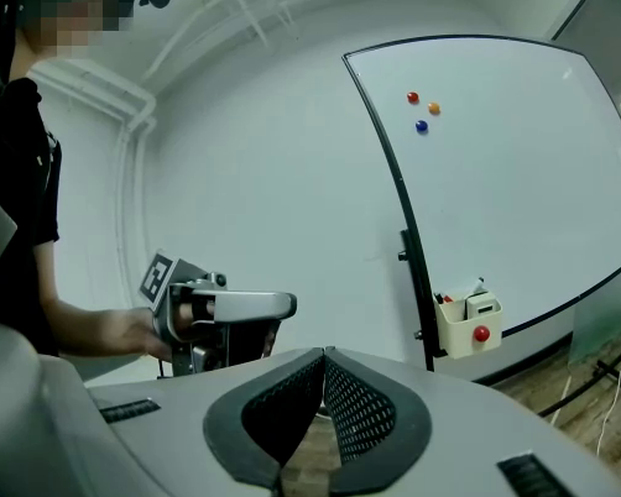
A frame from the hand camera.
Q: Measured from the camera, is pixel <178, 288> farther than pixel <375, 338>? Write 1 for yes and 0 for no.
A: 0
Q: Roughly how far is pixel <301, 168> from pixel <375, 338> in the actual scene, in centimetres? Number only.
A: 111.7
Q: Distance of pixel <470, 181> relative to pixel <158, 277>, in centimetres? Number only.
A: 59.6
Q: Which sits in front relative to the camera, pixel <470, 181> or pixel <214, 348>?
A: pixel <214, 348>
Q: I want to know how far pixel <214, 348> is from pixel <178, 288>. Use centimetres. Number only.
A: 7.4
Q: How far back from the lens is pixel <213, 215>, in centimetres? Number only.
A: 134.1
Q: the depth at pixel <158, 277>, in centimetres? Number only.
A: 18.7
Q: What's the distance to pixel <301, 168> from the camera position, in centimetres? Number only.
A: 111.7
